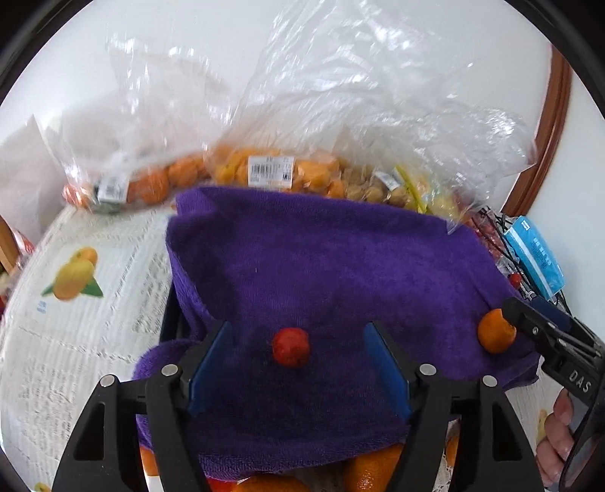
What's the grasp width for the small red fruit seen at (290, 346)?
~2.2 cm
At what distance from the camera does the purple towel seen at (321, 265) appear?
~20.3 cm
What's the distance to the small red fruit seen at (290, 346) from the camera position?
~12.5 cm
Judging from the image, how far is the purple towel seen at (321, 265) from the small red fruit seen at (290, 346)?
~9.3 cm
